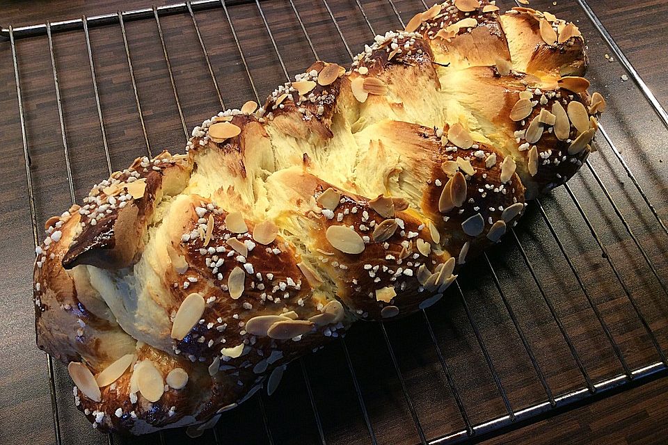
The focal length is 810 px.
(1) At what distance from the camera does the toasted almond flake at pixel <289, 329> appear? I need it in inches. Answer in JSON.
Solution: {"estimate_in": 13.0}
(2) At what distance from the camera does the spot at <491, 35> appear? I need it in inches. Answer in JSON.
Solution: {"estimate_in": 15.4}
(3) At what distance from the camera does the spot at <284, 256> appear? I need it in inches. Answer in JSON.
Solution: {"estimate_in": 13.1}
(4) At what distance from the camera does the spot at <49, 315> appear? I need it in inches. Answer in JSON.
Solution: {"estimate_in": 13.2}
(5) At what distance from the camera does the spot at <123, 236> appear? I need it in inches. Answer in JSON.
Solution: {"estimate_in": 12.5}
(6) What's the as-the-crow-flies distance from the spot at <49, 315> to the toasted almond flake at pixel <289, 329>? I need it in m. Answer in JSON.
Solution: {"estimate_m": 0.099}
